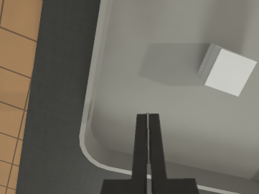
Operator: How far is the cube at (225, 70) laterally from where the fingertips are (inches)?
Robot: right by 2.2
Operator: Identify whether the end effector should move up or down in the wrist image to point at the cube at (225, 70).
Robot: up
Operator: how far away is the cube at (225, 70) from the camera in this shot
In inches, please. Just the number.
Robot: 6.3
